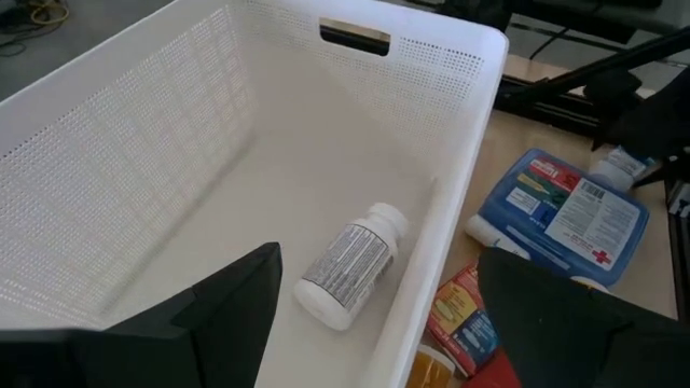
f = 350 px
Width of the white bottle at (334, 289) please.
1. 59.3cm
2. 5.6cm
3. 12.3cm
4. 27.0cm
2

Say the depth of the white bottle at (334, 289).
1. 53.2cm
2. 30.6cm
2

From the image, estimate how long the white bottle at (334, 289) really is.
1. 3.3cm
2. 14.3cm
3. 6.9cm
2

